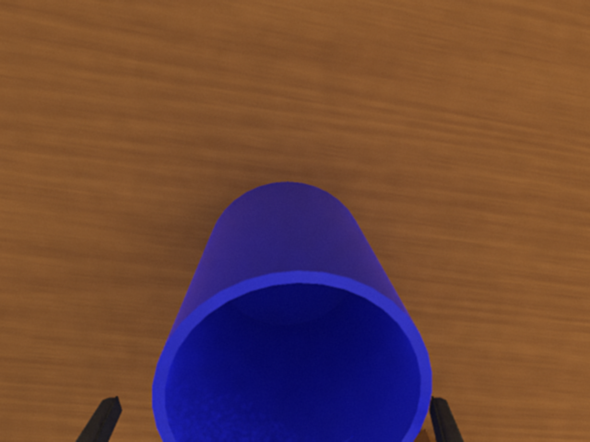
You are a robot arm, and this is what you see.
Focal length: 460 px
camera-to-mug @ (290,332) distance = 21 centimetres
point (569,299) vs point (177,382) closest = Point (177,382)
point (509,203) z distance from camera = 20 centimetres
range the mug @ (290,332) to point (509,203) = 12 centimetres
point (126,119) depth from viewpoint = 19 centimetres
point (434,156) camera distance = 20 centimetres
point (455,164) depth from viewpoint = 20 centimetres
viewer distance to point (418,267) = 21 centimetres
